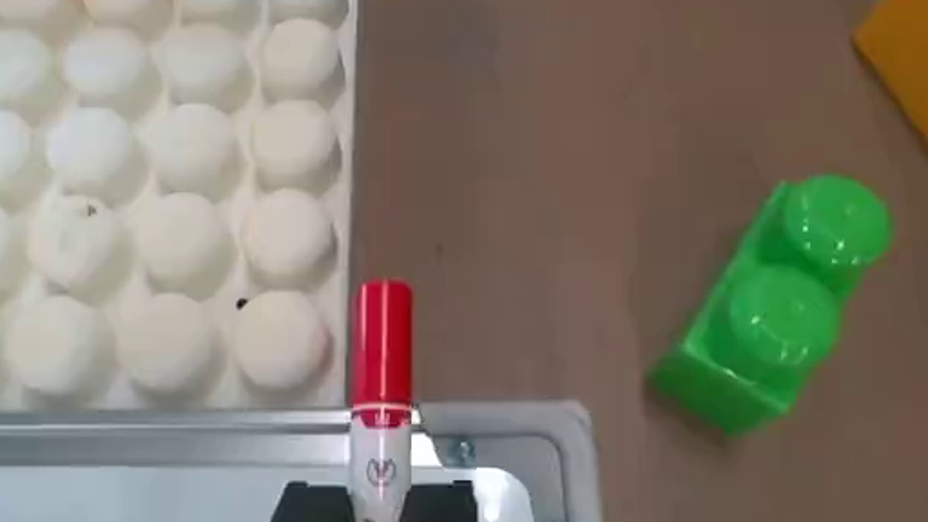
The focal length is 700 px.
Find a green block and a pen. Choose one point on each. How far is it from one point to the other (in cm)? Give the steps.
Green block: pixel (774, 303), depth ≈ 16.9 cm
Pen: pixel (381, 454), depth ≈ 13.5 cm
Offset in the image plane ≈ 9.7 cm
Depth offset = 16.9 − 13.5 = 3.4 cm
Straight-line distance = √(offset in the image plane² + depth offset²) = √(9.7² + 3.4²) = 10.3 cm
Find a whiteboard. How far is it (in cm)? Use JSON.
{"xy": [55, 510], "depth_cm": 18.5}
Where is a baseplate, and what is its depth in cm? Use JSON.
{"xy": [73, 222], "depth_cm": 20.1}
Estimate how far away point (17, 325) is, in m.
0.192
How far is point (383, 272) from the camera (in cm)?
23.4
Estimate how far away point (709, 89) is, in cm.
25.7
